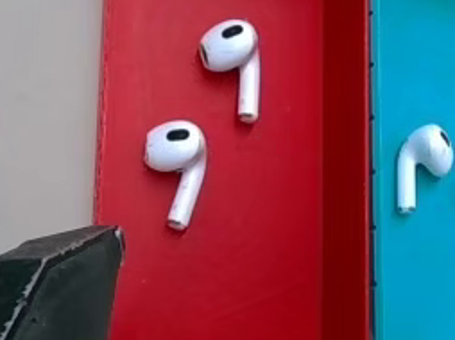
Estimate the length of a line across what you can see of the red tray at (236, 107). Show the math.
Real size ≈ 7.7 cm
Edges: (100, 108), (367, 107)
Apparent size = √((367 − 100)² + (108 − 107)²) = 267 px
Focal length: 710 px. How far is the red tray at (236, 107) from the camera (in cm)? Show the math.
Depth = focal length × real size ÷ apparent size = 710 × 7.7 ÷ 267 = 20.5 cm
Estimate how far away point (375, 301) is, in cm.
19.6
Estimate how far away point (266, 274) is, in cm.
21.2
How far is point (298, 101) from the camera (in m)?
0.225
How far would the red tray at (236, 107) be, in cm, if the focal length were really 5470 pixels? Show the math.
Depth = focal length × real size ÷ apparent size = 5470 × 7.7 ÷ 267 = 157.7 cm
